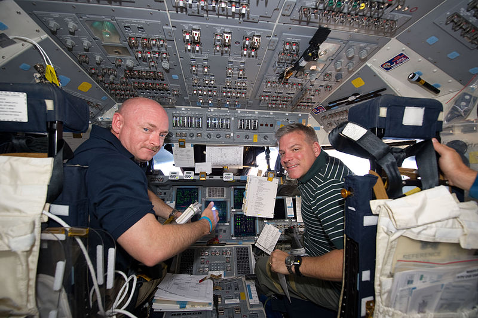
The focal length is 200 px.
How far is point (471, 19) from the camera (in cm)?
101.3
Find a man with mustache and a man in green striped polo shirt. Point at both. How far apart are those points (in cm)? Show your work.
Man with mustache: at (131, 187), depth ≈ 74.4 cm
Man in green striped polo shirt: at (316, 222), depth ≈ 109.0 cm
Difference in the image plane ≈ 84.0 cm
Depth difference = 109.0 − 74.4 = 34.6 cm
Total distance = √(difference in the image plane² + depth difference²) = √(84.0² + 34.6²) = 90.8 cm
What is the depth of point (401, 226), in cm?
61.4
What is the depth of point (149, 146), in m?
1.019
